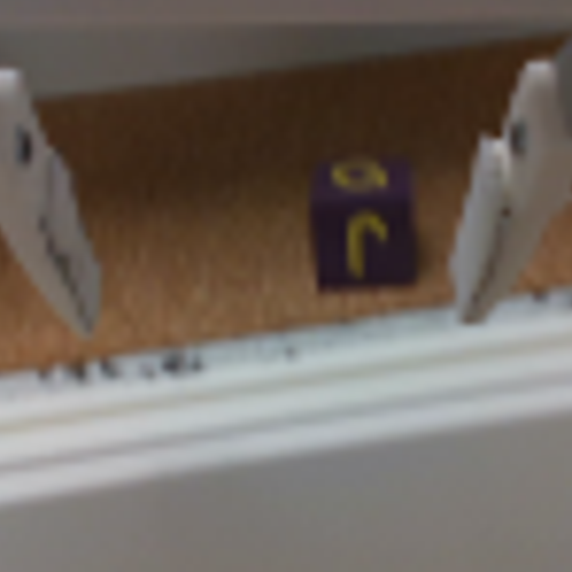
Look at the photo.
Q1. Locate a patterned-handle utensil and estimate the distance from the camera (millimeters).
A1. can't see any patterned-handle utensil

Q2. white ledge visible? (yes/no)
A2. yes

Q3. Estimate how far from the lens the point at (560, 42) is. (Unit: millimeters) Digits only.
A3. 520

